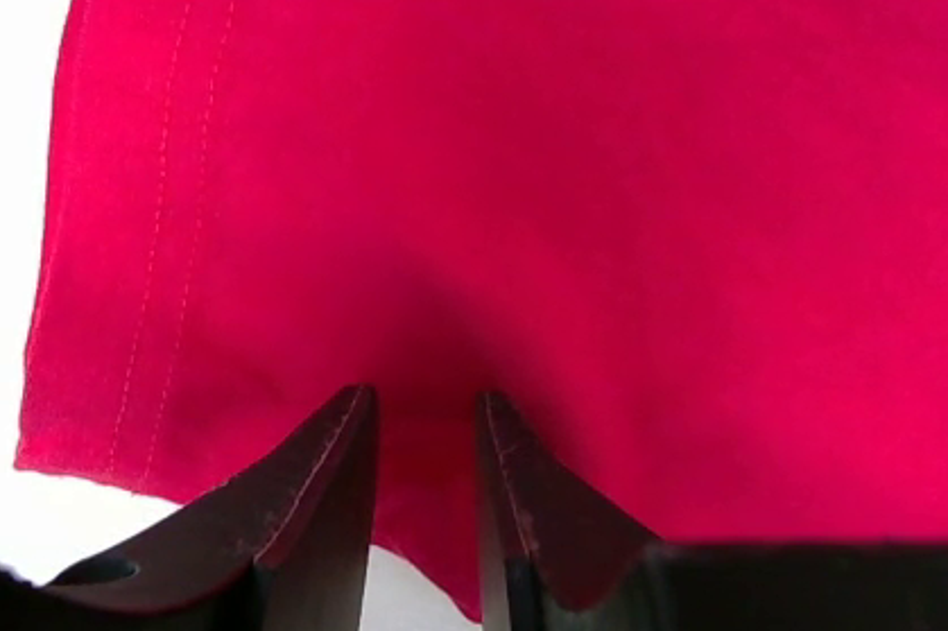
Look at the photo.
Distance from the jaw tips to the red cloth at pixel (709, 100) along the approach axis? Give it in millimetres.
roughly 32 mm

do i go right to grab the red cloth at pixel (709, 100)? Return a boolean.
true

